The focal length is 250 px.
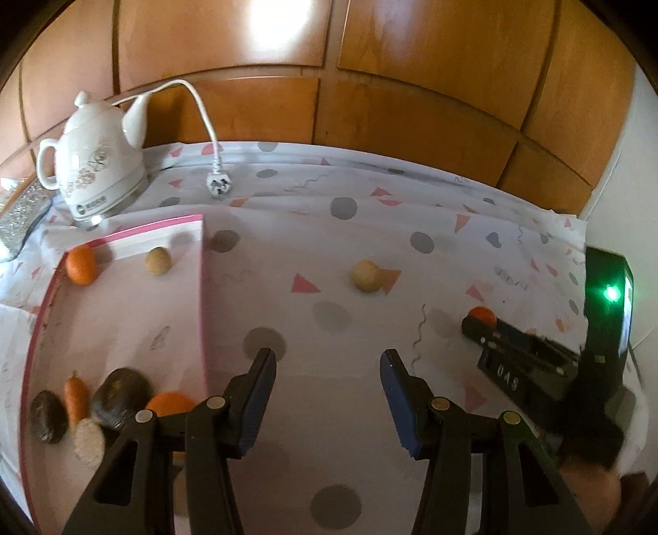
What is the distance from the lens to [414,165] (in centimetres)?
38.2

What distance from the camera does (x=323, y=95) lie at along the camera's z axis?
1.010 ft

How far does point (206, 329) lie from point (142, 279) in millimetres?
99

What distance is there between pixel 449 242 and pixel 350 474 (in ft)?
0.904

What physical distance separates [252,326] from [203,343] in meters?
0.046

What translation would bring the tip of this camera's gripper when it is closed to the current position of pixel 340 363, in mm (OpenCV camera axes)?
(10, 19, 42)

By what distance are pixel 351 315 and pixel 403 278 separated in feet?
0.243

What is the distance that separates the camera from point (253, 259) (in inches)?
8.69

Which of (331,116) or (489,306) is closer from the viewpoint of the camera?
(489,306)

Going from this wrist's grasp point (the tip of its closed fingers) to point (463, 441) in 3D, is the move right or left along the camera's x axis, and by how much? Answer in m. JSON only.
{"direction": "right", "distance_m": 0.040}

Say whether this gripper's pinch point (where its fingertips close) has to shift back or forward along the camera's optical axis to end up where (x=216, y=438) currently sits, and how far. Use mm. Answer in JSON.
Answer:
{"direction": "back", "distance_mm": 72}

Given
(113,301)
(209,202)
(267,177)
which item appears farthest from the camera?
(267,177)

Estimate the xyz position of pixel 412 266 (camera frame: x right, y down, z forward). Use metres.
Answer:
(0.089, -0.021, 0.253)

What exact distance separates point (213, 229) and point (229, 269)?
0.059 meters

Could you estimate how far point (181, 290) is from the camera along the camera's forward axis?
187 mm

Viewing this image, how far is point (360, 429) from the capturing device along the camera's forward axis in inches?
5.64

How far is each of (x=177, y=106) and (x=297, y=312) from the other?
399 mm

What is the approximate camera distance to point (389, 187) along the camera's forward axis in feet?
1.139

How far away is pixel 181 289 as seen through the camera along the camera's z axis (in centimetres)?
18.8

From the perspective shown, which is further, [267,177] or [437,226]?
[267,177]

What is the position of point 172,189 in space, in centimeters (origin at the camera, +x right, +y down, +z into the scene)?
(-21.7, -13.6, 28.9)

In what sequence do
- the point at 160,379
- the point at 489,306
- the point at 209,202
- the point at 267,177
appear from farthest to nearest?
the point at 267,177, the point at 209,202, the point at 489,306, the point at 160,379

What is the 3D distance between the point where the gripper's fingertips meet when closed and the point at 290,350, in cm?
5.1

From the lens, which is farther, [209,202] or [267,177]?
[267,177]

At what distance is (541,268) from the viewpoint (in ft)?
0.986

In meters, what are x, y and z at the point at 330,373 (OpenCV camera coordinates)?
(0.002, 0.059, 0.166)

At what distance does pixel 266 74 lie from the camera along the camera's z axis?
0.273 meters
